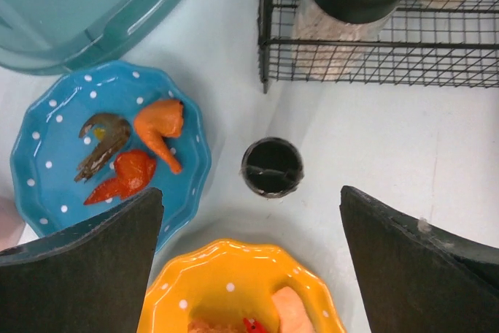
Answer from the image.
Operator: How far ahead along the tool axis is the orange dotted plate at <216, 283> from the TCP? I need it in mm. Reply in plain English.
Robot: The forward distance from the fingertips along the gripper's pointing direction to the orange dotted plate at <216, 283> is 14 millimetres.
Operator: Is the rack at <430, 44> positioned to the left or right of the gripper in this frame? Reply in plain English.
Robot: The rack at <430, 44> lies to the gripper's right.
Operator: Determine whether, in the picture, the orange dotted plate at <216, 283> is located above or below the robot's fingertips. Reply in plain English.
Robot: The orange dotted plate at <216, 283> appears below the robot's fingertips in the picture.
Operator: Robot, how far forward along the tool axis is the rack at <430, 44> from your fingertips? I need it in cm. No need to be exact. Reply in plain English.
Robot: The remaining forward travel before the fingers are even with the rack at <430, 44> is 10 centimetres.
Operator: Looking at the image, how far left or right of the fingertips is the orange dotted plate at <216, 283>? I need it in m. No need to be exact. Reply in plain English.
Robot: The sideways correction needed to align the end effector with the orange dotted plate at <216, 283> is 0.03 metres left.
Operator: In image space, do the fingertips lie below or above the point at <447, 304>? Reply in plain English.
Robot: In the picture, the fingertips are above the point at <447, 304>.
